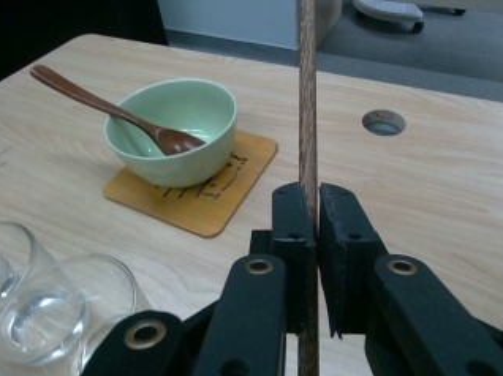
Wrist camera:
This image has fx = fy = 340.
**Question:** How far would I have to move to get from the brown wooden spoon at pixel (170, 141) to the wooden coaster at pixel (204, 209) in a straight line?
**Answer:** 0.076 metres

